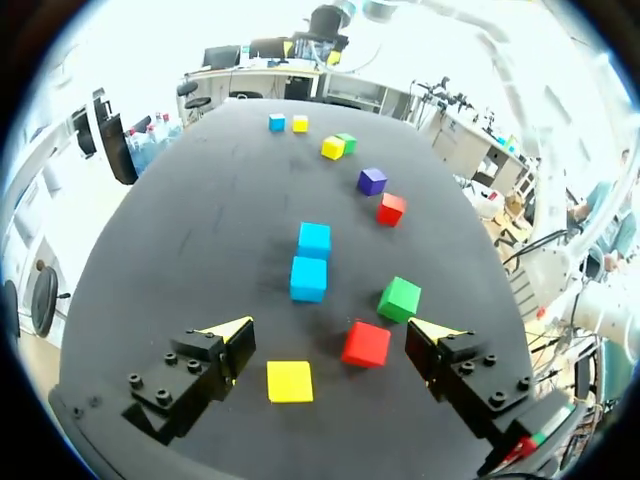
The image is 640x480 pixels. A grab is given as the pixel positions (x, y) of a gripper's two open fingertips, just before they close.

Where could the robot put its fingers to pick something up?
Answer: [[280, 280], [333, 286]]

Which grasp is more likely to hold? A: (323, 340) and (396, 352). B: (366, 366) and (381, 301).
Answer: A

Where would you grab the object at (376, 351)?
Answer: [[333, 339], [388, 355]]

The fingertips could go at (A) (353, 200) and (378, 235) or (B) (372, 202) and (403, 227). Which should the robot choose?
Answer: B

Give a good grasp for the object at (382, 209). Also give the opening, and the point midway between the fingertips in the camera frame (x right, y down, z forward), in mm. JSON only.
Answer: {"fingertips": [[370, 207], [404, 220]], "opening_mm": 54, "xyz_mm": [82, -44, 288]}

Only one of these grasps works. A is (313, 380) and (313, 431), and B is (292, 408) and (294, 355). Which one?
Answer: B

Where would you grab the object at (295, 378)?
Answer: [[256, 382], [321, 380]]

